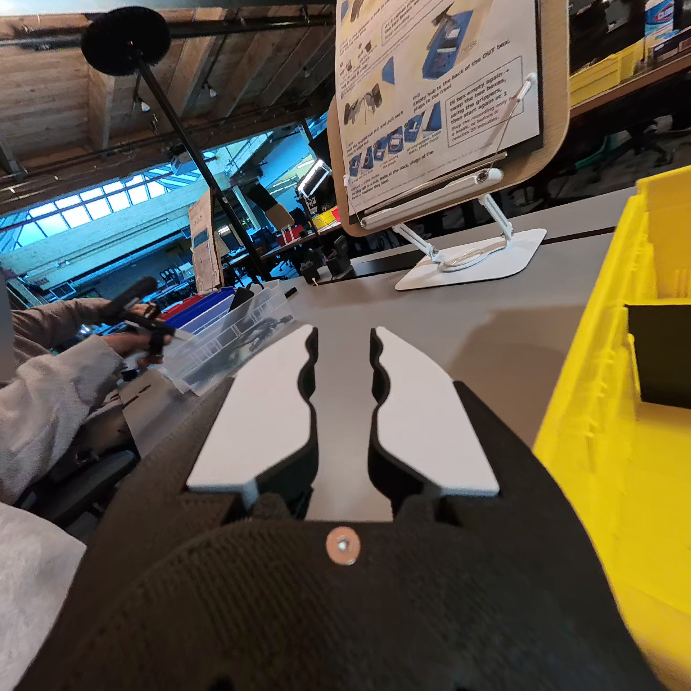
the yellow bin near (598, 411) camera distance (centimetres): 13
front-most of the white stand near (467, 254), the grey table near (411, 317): grey table
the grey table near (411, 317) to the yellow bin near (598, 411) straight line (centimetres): 32
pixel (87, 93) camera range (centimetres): 388
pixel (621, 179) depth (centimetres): 234
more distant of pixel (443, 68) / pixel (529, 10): pixel (443, 68)
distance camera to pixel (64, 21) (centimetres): 271
